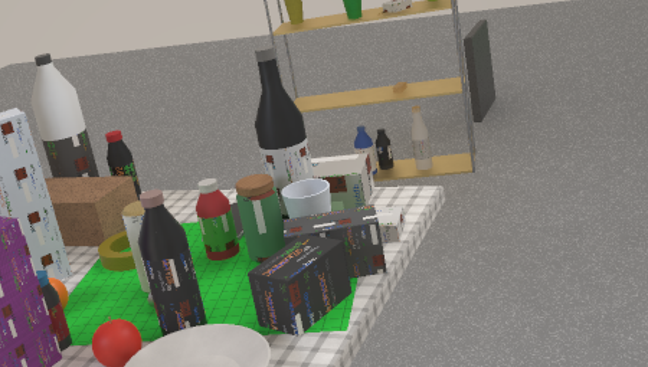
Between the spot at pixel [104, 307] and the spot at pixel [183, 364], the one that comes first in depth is the spot at pixel [183, 364].
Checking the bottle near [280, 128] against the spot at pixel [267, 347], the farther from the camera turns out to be the bottle near [280, 128].
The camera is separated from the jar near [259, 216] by 1.28 metres.
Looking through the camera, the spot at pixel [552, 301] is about 2.26 metres away.
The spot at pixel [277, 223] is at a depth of 1.30 metres.
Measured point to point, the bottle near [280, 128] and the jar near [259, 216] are 0.14 metres apart.
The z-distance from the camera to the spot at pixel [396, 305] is 2.35 metres.
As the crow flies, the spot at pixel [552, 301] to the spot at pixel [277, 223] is 1.17 metres.
